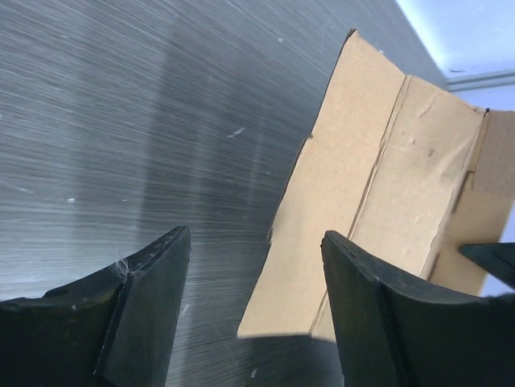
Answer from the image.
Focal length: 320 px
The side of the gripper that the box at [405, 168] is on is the right.
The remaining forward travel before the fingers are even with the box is 6 cm.
